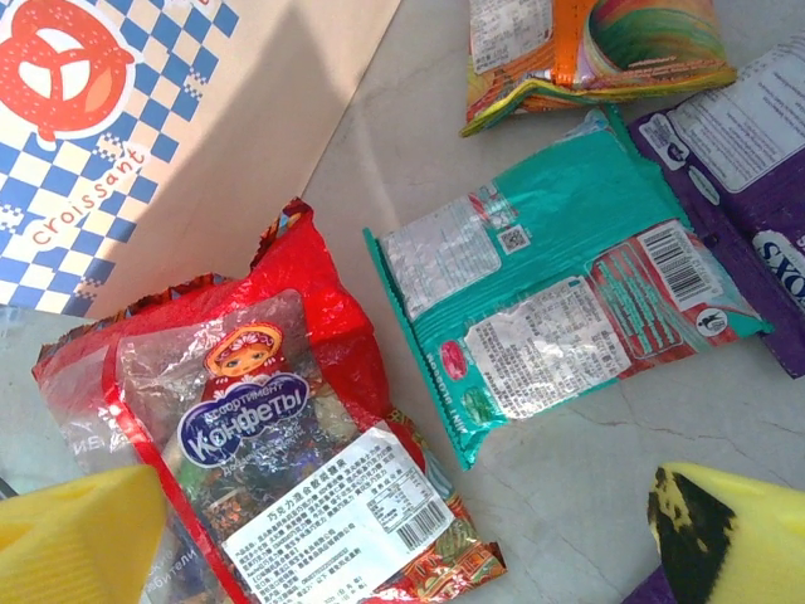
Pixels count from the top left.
For the fingers to line up with the teal packet at (554, 296), the hand should shift 67 mm right.
